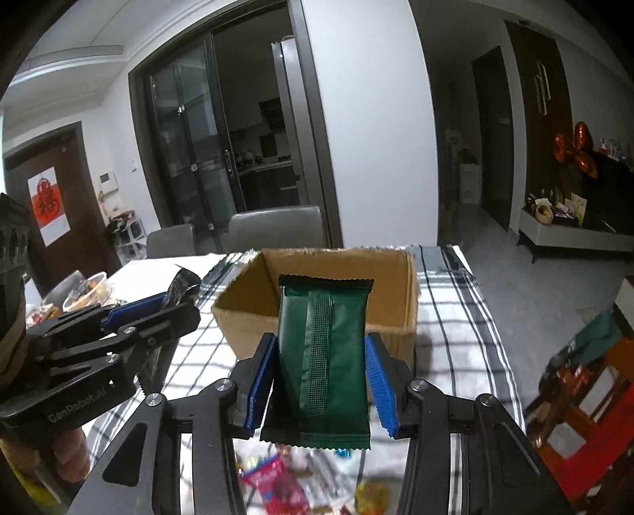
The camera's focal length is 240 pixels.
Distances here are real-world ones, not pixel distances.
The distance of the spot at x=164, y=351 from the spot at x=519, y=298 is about 1.9 m.
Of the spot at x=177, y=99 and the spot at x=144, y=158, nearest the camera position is the spot at x=177, y=99.
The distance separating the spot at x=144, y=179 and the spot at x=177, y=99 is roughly 0.7 m.
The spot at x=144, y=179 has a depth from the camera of 1.6 m.
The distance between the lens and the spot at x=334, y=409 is 0.1 m.
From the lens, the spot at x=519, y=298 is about 1.3 m away.
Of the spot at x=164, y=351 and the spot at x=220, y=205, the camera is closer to the spot at x=164, y=351.
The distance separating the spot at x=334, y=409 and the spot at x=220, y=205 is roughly 1.9 m.
